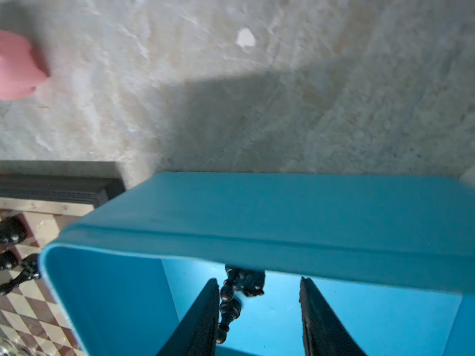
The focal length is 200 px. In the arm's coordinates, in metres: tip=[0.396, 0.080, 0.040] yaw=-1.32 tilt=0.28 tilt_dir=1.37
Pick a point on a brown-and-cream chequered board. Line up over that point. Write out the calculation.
Brown-and-cream chequered board: pixel (22, 316)
Going straight down, the gripper lands at: (257, 285)
Gap right in the image: about -0.263 m
Gap up in the image: about -0.125 m
Image right, in the arm's axes = (cos(yaw), sin(yaw)) = (cos(-1.32), sin(-1.32)) = (0.248, -0.969)
Image up, in the arm's axes = (-sin(yaw), cos(yaw)) = (0.969, 0.248)
Move = gap right * image right + gap up * image up = -0.263 * (0.248, -0.969) + (-0.125) * (0.969, 0.248) = (-0.186, 0.224) m
Target = tip + move = (0.396, 0.080) + (-0.186, 0.224) = (0.210, 0.304) m
Distance to move = sqrt((-0.186)^2 + 0.224^2) = 0.291 m
Lined up before moving (within 0.02 m)? 0.291 >= 0.02, so no
